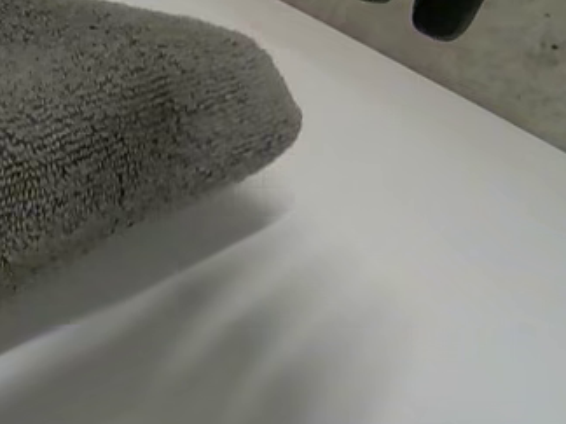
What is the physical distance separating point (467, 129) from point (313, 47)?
0.150 meters

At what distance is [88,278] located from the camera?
0.929 feet

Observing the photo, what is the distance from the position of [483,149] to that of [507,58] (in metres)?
0.138

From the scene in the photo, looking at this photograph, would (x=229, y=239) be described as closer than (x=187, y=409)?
No

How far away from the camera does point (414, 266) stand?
39.8cm

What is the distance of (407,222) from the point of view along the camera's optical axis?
17.01 inches

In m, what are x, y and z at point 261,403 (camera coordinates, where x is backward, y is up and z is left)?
(-0.277, -0.076, 0.009)

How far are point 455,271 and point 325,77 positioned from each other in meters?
0.218

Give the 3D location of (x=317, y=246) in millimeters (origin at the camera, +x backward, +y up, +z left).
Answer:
(-374, -18, -17)

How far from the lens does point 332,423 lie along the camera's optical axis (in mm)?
286

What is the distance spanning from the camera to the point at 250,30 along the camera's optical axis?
1.928 ft

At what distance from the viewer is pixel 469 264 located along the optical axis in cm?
42.4

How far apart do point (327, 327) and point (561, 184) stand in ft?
1.126

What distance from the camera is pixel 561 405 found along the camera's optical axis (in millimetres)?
354

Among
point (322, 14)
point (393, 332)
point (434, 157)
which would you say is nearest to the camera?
point (393, 332)

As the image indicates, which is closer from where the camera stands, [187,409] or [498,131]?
[187,409]

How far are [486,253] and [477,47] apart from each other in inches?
12.26

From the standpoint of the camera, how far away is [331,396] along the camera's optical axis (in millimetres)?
297

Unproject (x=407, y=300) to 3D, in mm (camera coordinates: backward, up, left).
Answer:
(-370, -45, -62)

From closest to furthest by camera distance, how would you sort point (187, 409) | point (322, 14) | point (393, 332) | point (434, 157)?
point (187, 409)
point (393, 332)
point (434, 157)
point (322, 14)

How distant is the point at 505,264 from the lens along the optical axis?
0.441m

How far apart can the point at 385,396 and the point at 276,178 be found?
14.6 centimetres

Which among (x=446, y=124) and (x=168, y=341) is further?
(x=446, y=124)
